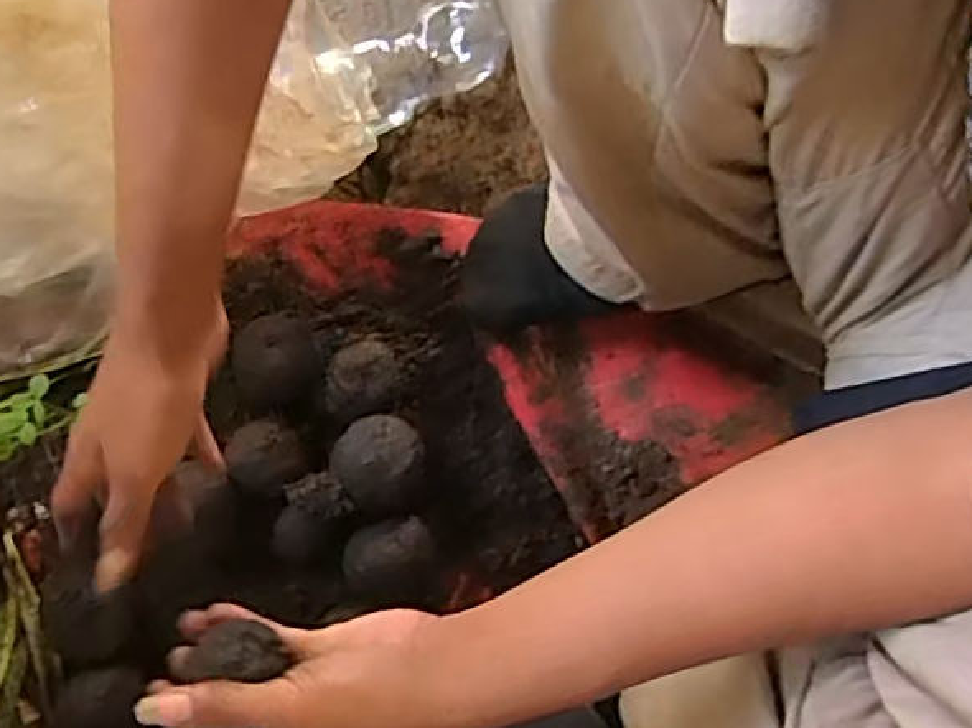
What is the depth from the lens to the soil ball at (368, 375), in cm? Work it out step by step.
Opposite edges: (364, 338), (364, 416)
True size across the line of sight ~ 5.1 cm
Size in the image = 416 - 338 = 78 px
Focal length ~ 960 px
Distance = focal length * true size / size in the image = 960 * 5.1 / 78 = 62.8 cm
